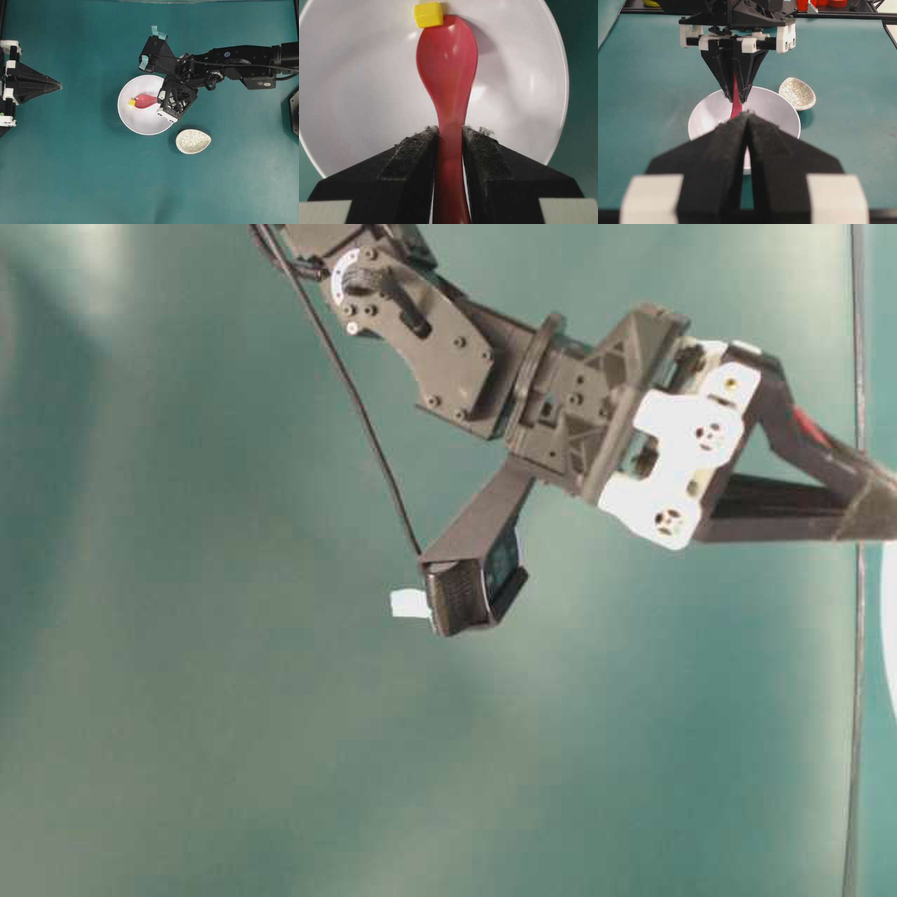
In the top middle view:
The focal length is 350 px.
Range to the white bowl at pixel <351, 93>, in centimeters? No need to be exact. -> Approx. 22 cm
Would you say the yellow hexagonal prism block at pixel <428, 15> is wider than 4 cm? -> No
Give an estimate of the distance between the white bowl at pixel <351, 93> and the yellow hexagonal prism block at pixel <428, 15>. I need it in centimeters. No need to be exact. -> Approx. 7 cm
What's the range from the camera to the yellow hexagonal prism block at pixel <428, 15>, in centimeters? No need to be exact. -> Approx. 19 cm
